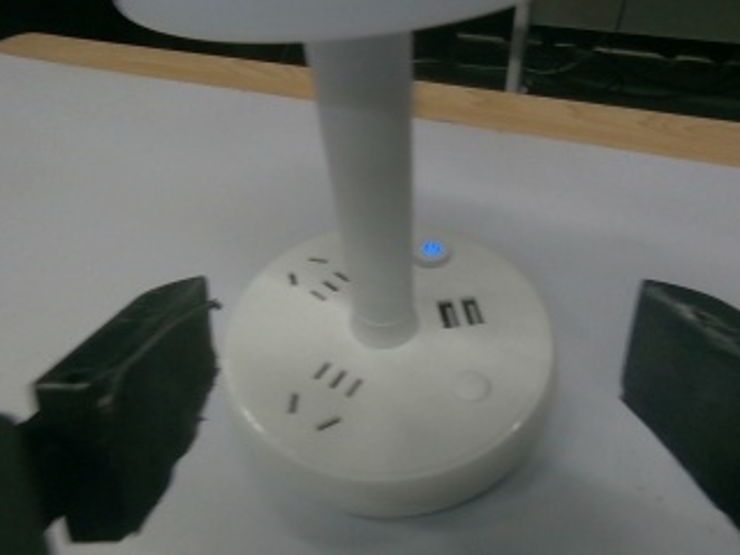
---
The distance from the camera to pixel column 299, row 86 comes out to 42.6 centimeters.
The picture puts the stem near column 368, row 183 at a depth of 12.8 centimeters.
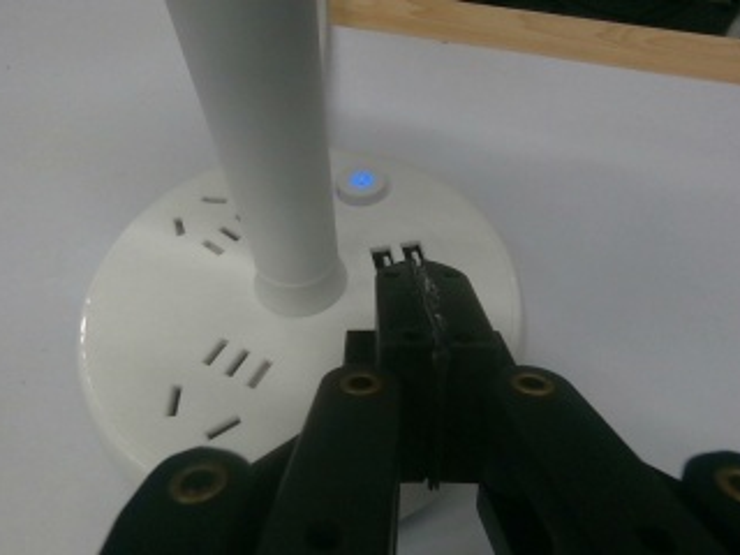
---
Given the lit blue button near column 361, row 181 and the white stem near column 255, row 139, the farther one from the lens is the lit blue button.
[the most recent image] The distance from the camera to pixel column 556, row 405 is 6.8 centimeters.
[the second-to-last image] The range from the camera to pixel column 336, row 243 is 20.9 centimeters.
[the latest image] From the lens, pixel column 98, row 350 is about 12.2 centimeters away.
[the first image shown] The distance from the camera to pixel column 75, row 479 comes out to 6.3 centimeters.
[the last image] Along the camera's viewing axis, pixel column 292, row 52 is 7.8 centimeters out.
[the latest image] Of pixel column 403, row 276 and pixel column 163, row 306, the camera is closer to pixel column 403, row 276.
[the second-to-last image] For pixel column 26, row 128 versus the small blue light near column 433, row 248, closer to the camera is the small blue light near column 433, row 248.
